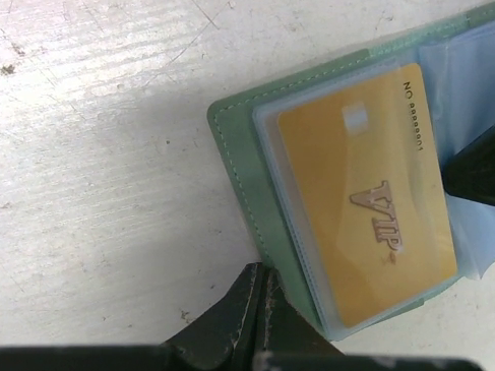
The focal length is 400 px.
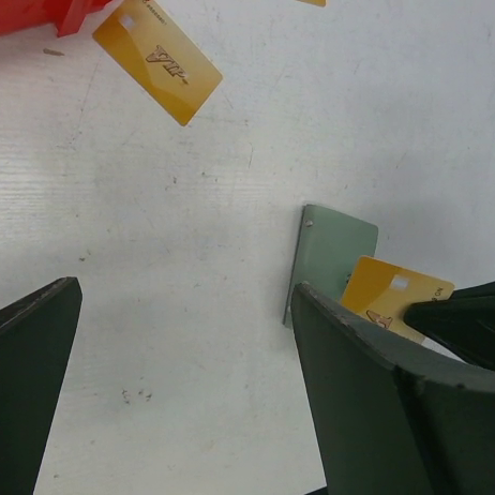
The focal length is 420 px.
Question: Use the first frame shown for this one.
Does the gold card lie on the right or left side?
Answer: Right

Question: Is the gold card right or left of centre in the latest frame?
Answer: Left

